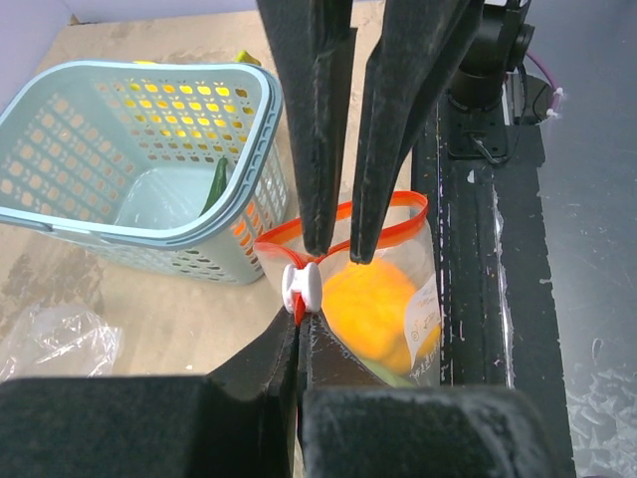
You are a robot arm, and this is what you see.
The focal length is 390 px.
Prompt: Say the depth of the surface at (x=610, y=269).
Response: 0.392m or so.

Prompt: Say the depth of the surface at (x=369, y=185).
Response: 0.084m or so.

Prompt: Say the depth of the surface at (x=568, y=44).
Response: 0.535m or so.

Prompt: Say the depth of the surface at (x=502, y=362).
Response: 0.372m or so.

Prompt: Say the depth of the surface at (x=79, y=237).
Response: 0.331m or so.

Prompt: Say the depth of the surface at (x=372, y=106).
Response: 0.075m or so.

